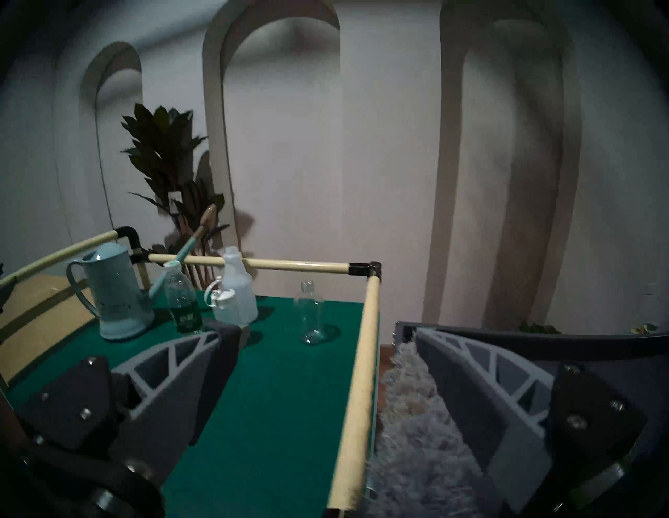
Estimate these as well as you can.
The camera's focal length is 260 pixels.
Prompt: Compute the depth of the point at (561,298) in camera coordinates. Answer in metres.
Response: about 1.29 m

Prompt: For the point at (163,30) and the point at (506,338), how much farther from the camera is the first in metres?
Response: about 0.83 m

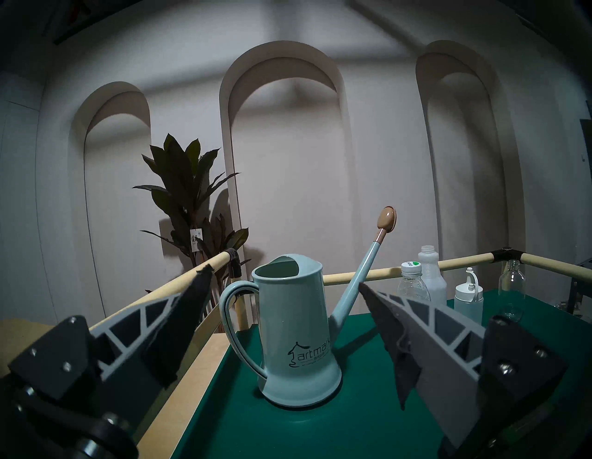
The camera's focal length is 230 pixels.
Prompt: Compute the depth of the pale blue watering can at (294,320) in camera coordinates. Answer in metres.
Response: about 0.31 m

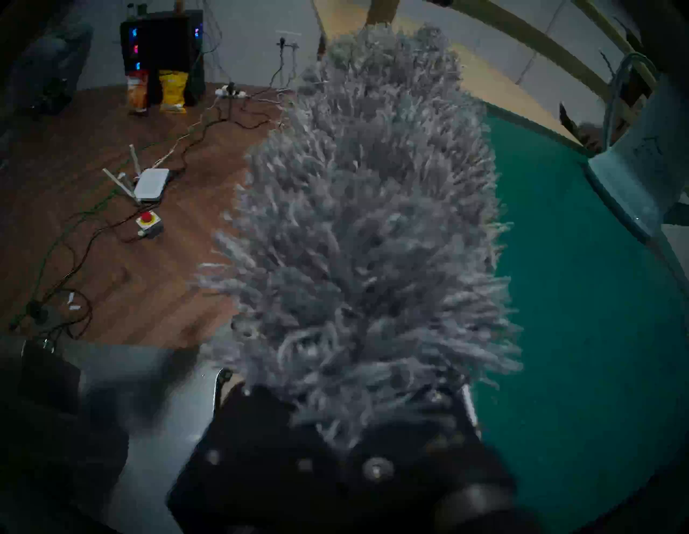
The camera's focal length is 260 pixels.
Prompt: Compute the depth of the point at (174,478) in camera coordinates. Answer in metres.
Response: about 0.50 m

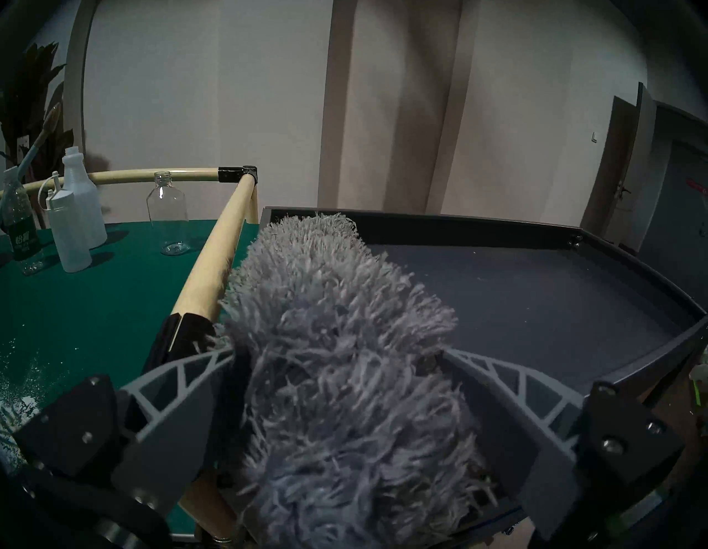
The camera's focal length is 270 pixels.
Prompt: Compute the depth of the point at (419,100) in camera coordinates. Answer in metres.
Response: about 1.52 m

